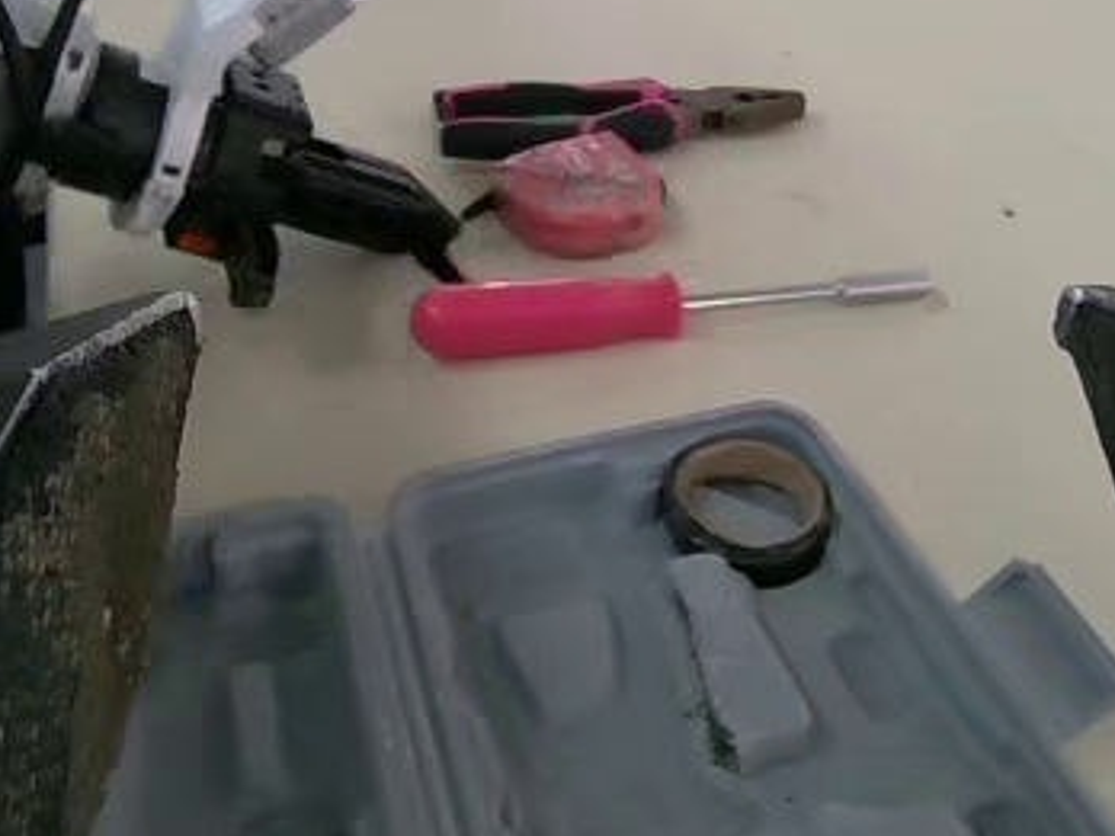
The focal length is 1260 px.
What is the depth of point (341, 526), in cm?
30.7
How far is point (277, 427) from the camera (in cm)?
36.1
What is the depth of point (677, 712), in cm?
27.1
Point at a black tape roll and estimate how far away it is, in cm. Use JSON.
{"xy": [776, 562], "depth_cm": 30.2}
